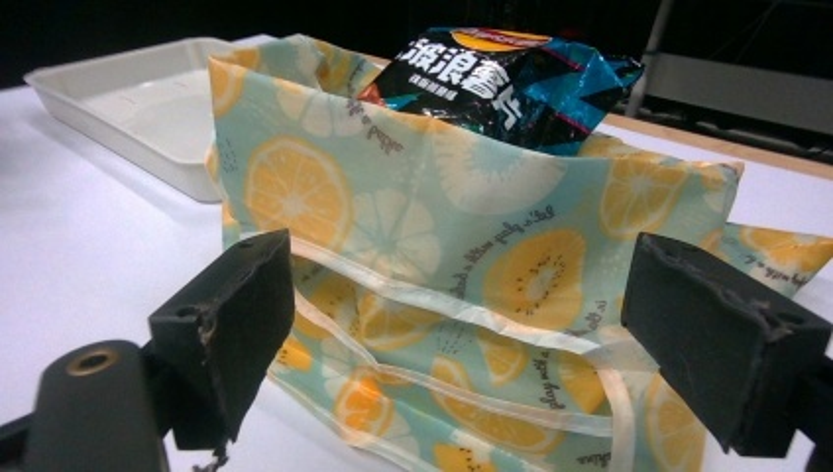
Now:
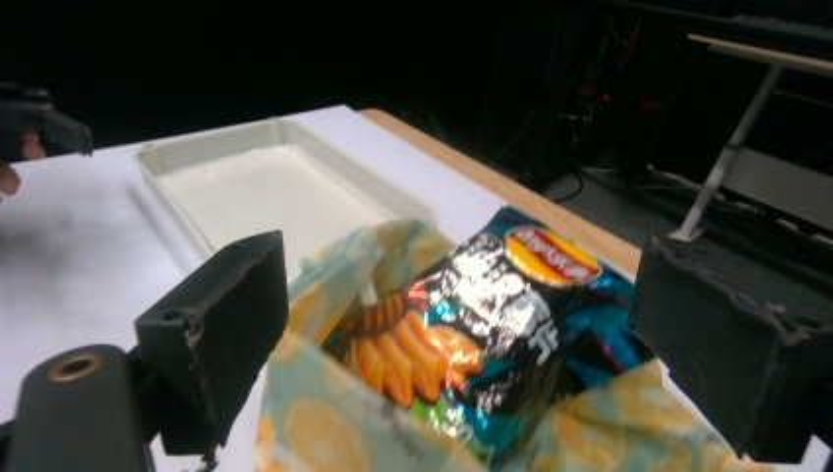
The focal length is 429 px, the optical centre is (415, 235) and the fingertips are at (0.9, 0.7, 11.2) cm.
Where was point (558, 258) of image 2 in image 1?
[507, 39]
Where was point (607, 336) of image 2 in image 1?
[567, 107]
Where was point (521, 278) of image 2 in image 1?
[473, 53]
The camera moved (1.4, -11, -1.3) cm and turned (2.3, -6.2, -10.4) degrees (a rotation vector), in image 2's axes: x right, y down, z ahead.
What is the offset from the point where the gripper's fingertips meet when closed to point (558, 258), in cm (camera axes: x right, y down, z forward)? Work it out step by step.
Match in image 1: (507, 39)
Lens distortion: small
Corrected for the turn = (507, 39) rotated by (-2.3, 6.2, 10.4) degrees = (588, 77)
Parallax in y = 77 - 258 = -181 px
Pixels from centre = 77 - 235 = -158 px
Depth = (focal length * move down - pixels from centre * move ahead) / parallax = (429 * (-11) - (-158) * (-1.3)) / (-181) = (-4719 - 205.4) / (-181) = -4924.4 / (-181) = 27.2 cm
Right of the camera = (x - centre x) * depth / focal length = (558 - 415) * 27.2 / 429 = 9.1 cm
Down from the camera = (y - centre y) * depth / focal length = (258 - 235) * 27.2 / 429 = 1.5 cm
Offset = (right, down, depth) - fingertips = (9.1, 1.5, 27.2) - (0.9, 0.7, 11.2) = (8.2, 0.8, 16.0) cm
Between the fingers? no
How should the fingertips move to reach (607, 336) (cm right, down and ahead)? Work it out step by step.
Match in image 1: (567, 107)
Lens distortion: small
Corrected for the turn = (567, 107) rotated by (-2.3, 6.2, 10.4) degrees = (640, 155)
Parallax in y = 155 - 336 = -181 px
Pixels from centre = 155 - 235 = -80 px
Depth = (focal length * move down - pixels from centre * move ahead) / parallax = (429 * (-11) - (-80) * (-1.3)) / (-181) = (-4719 - 104) / (-181) = -4823 / (-181) = 26.6 cm
Right of the camera = (x - centre x) * depth / focal length = (607 - 415) * 26.6 / 429 = 11.9 cm
Down from the camera = (y - centre y) * depth / focal length = (336 - 235) * 26.6 / 429 = 6.3 cm
Offset = (right, down, depth) - fingertips = (11.9, 6.3, 26.6) - (0.9, 0.7, 11.2) = (11.0, 5.6, 15.4) cm
Between the fingers? no
